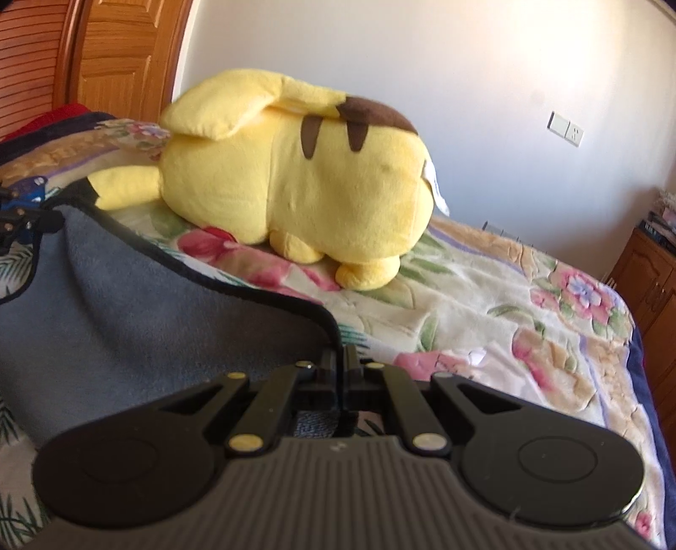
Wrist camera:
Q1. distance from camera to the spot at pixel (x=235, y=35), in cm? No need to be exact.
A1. Close to 114 cm.

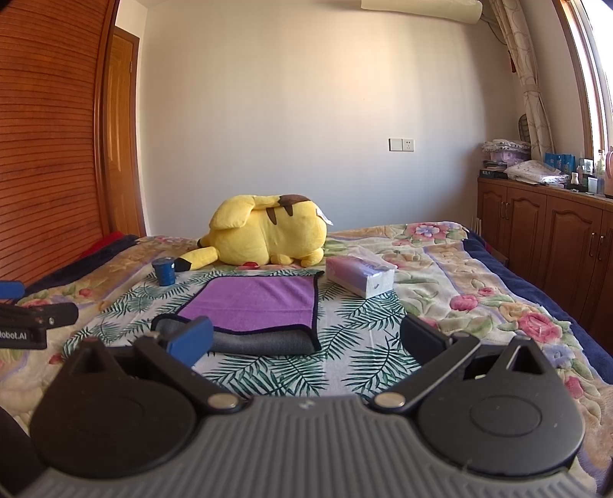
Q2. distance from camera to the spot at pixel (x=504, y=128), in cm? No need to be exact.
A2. Close to 156 cm.

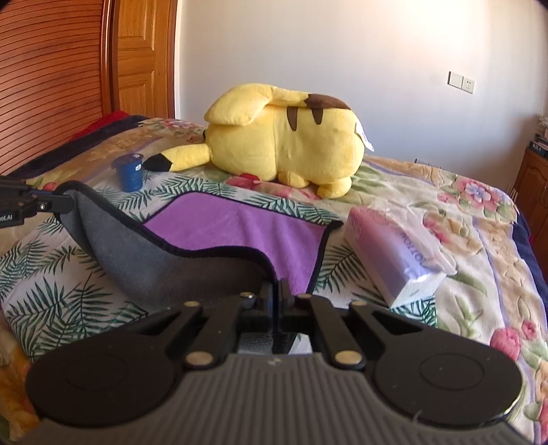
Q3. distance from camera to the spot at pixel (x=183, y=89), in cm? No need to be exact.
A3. Close to 164 cm.

